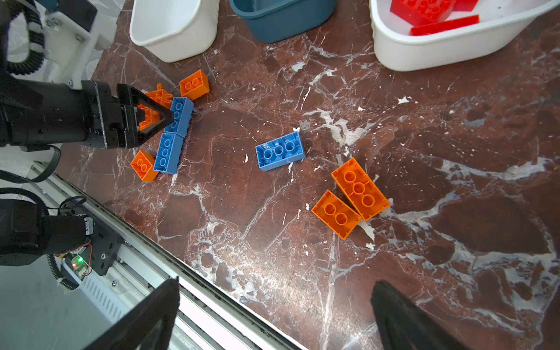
> Do you know how wide the orange brick at x=331, y=210 is?
Roughly 3.2 cm.
> In this picture, how far from the camera is the blue brick at x=281, y=151?
Roughly 28.3 cm.
> how far is it the blue brick at x=281, y=151 to the orange brick at x=331, y=210
Roughly 10.4 cm.
> What's the z-distance of the white tub at x=176, y=18 from the camera?
Roughly 43.3 cm.
